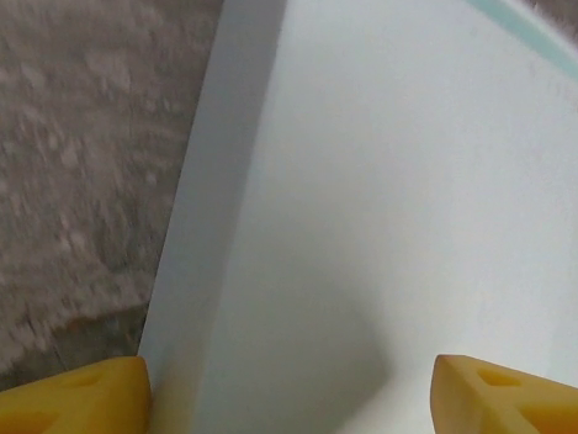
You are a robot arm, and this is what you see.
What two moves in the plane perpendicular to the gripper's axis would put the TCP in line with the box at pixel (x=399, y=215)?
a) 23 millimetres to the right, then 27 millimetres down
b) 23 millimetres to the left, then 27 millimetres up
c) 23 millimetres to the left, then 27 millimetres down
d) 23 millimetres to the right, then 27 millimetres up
d
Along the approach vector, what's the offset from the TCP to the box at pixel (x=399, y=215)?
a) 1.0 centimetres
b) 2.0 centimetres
b
